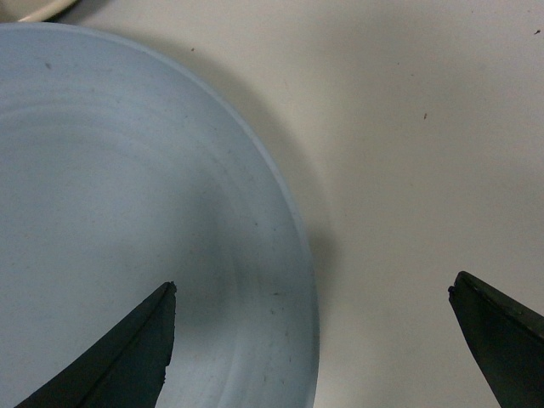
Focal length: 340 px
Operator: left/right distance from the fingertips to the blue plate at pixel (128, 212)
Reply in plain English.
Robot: I'd say 6.8 cm to the left.
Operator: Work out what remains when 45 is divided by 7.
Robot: The remainder is 3.
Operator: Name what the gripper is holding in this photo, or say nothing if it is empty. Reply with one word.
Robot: Nothing
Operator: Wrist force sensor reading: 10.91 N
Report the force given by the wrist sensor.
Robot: The wrist sensor reads a force of 10.91 N.
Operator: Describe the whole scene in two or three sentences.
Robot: A large, pale blue-grey round dish fills the left side of the view, resting on a plain off-white surface with a few dark specks. Two dark gripper fingers reach in from the bottom left and the right edge, and a bit of a cream-coloured rim shows at the top left corner.
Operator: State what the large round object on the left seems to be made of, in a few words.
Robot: Smooth plastic or glazed ceramic
